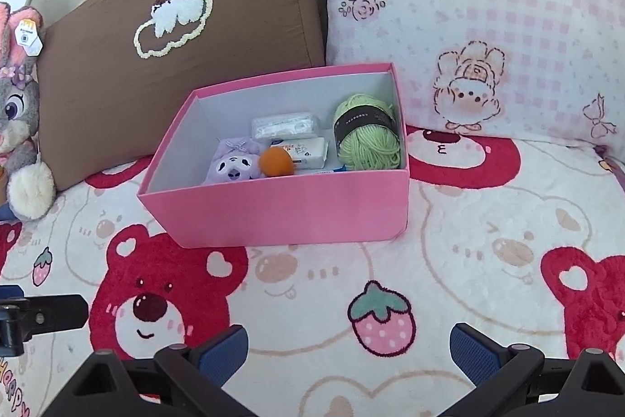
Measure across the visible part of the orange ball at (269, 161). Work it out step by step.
Physical size ≈ 4.3 cm
Opposite edges: (258, 163), (292, 159)
Size in the image = √((292 − 258)² + (163 − 159)²) = 34 px
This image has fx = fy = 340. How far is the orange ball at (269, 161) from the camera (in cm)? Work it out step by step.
Depth = focal length × physical size ÷ size in the image = 340 × 4.3 ÷ 34 = 43.0 cm
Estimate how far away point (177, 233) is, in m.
0.37
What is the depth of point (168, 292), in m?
0.37
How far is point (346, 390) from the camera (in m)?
0.29
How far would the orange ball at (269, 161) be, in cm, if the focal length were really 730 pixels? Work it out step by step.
Depth = focal length × physical size ÷ size in the image = 730 × 4.3 ÷ 34 = 92.3 cm
